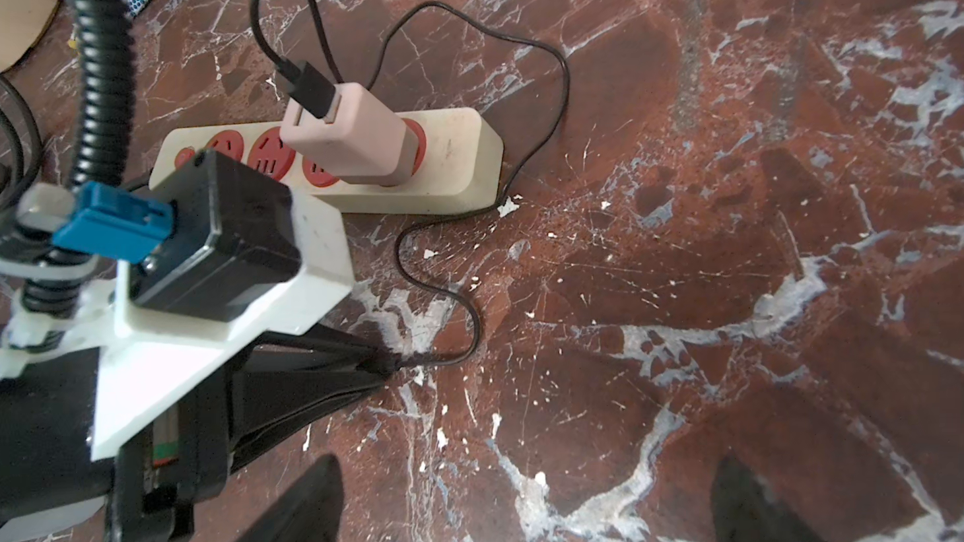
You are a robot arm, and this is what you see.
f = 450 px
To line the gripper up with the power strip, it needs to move 0.04 metres left.
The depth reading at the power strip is 0.22 metres.
